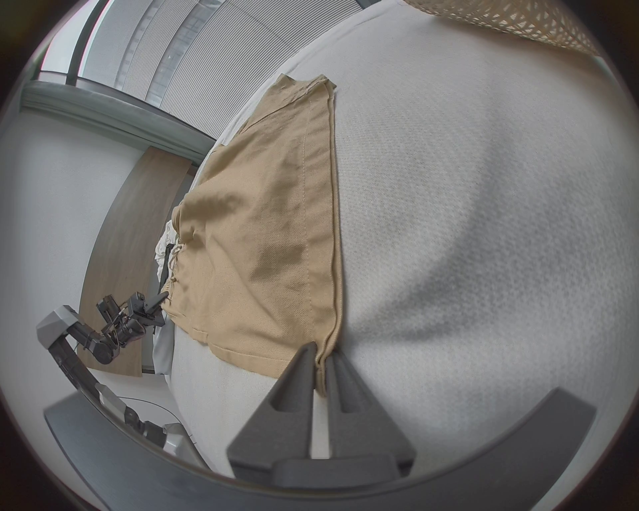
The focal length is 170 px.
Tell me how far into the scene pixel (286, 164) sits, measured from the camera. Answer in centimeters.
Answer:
About 11.3 cm.
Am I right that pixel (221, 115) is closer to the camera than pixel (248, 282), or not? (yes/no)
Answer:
No.
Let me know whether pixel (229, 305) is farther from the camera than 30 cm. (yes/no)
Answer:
No.
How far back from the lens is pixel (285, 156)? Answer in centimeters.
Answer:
About 11.4 cm.
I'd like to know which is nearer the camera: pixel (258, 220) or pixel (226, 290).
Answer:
Pixel (258, 220).
